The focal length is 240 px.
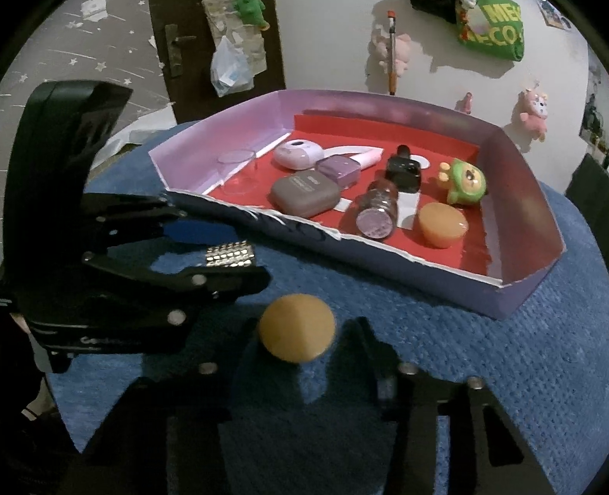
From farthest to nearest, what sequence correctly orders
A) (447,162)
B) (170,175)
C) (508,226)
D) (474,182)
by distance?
(447,162)
(170,175)
(474,182)
(508,226)

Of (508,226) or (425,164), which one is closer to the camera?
(508,226)

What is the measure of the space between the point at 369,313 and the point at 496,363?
0.288 ft

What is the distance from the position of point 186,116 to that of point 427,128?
3.085ft

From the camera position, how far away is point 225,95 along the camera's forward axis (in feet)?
3.040

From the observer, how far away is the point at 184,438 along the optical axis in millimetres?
43

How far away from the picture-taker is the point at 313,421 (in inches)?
3.54

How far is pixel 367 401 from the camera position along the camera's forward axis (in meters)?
0.094

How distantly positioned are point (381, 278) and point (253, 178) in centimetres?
15.3

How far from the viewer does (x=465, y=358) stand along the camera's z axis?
0.098 m

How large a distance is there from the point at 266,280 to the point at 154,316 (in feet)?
0.255

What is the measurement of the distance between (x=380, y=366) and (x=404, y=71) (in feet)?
4.335

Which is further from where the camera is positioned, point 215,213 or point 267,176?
point 267,176

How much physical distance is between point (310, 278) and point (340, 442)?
9.8 cm

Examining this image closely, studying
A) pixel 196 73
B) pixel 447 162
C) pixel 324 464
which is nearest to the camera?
pixel 324 464

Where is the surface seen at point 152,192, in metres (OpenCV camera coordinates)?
(-0.205, -0.078, 0.269)

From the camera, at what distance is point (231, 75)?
789 mm

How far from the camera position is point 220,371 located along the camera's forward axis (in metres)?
0.073

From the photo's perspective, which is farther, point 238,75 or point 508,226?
point 238,75

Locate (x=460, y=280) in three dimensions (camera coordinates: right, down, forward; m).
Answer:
(0.076, 0.015, 0.097)

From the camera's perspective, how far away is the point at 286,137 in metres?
0.316

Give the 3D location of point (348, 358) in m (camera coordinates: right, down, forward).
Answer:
(0.023, 0.057, 0.111)

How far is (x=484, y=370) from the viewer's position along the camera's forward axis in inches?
3.56
